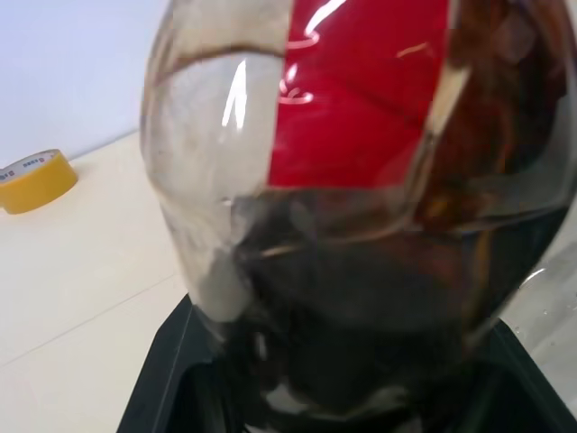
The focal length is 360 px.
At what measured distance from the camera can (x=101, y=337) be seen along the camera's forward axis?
0.216m

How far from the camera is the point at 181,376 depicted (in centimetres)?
6.2

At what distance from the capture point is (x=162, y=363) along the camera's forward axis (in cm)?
6.5

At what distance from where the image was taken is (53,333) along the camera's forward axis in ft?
0.755

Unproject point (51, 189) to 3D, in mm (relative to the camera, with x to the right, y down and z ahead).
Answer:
(-284, -34, 420)

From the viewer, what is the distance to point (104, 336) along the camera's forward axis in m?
0.215

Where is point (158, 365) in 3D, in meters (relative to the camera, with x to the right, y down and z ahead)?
(-0.024, 0.027, 0.065)

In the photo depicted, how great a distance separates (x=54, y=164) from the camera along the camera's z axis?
42.3cm

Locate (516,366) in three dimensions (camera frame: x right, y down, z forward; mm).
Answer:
(44, 29, 69)

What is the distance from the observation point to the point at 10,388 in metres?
0.201

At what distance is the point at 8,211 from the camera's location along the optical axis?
421 mm

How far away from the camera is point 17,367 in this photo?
213 millimetres
